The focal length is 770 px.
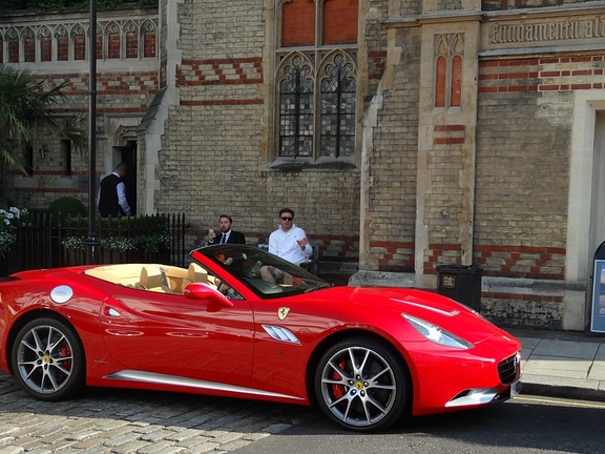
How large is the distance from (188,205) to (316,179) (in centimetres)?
242

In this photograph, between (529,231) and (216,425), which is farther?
(529,231)

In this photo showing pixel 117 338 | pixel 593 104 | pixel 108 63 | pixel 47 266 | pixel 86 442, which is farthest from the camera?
pixel 108 63

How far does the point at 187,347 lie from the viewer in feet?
19.4

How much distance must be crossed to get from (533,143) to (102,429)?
22.3ft

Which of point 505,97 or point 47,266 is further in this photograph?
point 47,266

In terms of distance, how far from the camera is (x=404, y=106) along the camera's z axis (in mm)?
10658

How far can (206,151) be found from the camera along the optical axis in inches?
535

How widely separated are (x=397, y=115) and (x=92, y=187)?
4.29 m

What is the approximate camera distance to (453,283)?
9.31 m

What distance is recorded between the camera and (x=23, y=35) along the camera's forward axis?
633 inches

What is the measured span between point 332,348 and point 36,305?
265cm

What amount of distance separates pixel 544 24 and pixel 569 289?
341 cm

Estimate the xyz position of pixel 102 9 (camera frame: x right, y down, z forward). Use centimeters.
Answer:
(-398, -432, 1522)

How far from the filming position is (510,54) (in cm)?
999

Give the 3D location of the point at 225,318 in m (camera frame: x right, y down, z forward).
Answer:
(-0.59, 0.70, 5.86)

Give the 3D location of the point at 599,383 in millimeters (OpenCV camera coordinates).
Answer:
(2685, 1412, 6948)

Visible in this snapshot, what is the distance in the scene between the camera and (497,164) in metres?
10.2

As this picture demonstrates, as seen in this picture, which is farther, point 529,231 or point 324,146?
point 324,146

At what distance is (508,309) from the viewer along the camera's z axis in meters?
10.0

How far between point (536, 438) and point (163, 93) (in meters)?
10.1

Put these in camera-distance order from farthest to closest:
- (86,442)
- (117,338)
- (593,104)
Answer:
(593,104)
(117,338)
(86,442)

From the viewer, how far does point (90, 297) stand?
6363 mm
